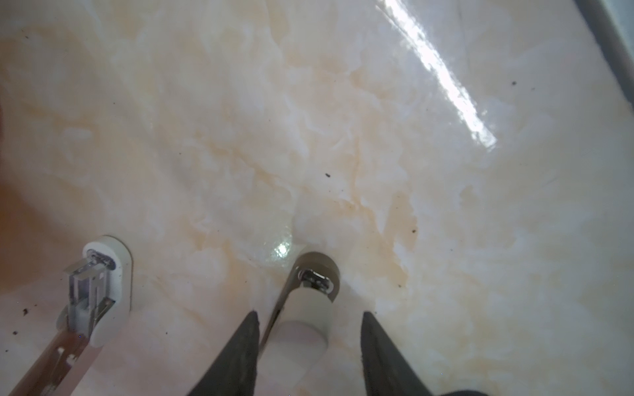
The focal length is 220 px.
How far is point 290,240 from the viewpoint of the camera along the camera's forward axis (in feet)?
0.40

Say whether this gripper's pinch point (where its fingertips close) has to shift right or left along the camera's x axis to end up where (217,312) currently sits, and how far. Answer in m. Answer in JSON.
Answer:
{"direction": "left", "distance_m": 0.060}

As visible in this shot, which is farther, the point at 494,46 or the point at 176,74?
the point at 176,74

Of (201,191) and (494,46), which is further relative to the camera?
(201,191)

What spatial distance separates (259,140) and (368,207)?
0.06m

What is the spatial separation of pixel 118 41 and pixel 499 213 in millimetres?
193

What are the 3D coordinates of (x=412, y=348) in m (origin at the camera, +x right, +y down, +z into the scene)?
(0.063, 0.085, 0.133)

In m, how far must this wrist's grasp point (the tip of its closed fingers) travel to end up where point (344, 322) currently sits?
0.05

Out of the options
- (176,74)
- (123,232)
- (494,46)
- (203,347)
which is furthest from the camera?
(203,347)

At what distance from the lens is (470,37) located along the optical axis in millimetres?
84

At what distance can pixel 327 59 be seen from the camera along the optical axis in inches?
3.67

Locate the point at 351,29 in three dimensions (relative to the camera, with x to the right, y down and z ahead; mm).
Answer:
(17, -63, 89)

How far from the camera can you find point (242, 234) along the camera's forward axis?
0.13 meters

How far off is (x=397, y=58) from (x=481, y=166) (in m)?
0.06

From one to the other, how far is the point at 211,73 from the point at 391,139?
0.284 feet

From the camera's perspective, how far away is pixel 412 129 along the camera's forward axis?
97 mm

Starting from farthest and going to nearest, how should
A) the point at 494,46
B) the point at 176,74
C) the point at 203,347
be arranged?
the point at 203,347 → the point at 176,74 → the point at 494,46

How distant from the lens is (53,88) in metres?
0.12

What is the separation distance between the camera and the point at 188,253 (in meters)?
0.14

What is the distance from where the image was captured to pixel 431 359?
13.3 centimetres

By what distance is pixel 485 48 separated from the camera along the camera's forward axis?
0.276 ft

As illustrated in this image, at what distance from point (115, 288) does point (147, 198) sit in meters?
0.06

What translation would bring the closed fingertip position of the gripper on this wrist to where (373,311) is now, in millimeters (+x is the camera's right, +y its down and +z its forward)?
(39, 11, 35)

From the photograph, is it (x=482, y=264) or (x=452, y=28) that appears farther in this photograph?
(x=482, y=264)

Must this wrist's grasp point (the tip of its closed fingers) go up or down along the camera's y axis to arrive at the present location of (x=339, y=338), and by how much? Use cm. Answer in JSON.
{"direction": "down", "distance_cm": 3.2}

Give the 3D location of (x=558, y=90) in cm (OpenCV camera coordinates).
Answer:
(9.6, -3.8, 8.5)

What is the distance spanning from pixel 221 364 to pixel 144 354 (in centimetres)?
16.6
